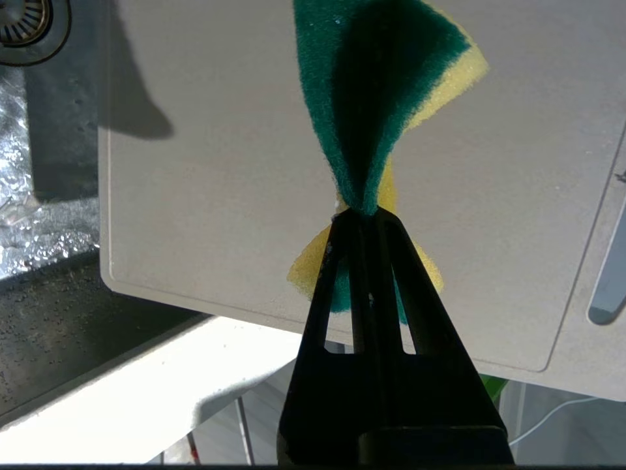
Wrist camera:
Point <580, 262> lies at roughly 23 centimetres from the camera.
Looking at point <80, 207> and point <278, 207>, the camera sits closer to point <278, 207>.
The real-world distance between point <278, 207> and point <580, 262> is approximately 17 centimetres.
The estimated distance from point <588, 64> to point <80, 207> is 50 centimetres.
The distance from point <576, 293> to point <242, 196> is 20 centimetres.
